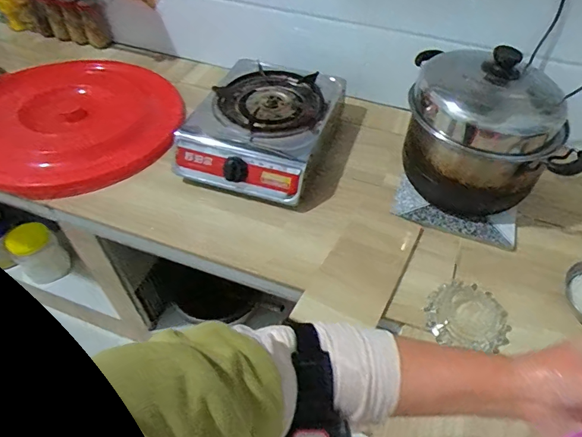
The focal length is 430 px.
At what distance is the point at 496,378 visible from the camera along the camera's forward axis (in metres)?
0.33

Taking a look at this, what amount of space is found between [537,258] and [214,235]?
61.3cm

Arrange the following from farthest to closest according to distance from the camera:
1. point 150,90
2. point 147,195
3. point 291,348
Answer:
point 150,90, point 147,195, point 291,348

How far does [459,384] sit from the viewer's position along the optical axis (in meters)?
0.34

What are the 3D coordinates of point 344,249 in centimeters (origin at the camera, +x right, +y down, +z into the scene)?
(10.0, 5.8, 78.8)

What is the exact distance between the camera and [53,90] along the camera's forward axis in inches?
43.13

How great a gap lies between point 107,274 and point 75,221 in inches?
13.61

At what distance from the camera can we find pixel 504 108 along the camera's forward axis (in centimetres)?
71.5

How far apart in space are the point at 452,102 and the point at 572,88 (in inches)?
12.87

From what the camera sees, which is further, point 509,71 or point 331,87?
point 331,87

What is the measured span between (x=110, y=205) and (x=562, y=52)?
979 millimetres

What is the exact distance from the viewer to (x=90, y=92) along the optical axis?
1.07 metres

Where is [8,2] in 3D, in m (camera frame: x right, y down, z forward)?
(-0.780, -0.598, 1.230)

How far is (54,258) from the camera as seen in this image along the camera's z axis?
1398mm

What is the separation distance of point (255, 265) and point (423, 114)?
0.42 m

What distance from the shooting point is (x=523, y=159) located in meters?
0.69

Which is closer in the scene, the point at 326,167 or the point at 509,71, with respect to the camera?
the point at 509,71

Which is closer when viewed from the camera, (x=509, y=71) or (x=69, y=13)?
(x=509, y=71)

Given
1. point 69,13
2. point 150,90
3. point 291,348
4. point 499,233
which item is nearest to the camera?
point 291,348

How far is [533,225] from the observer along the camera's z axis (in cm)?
82.1

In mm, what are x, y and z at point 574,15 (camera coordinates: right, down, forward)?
(549, -393, 794)

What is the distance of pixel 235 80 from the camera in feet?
3.14

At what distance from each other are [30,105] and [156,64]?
330 millimetres
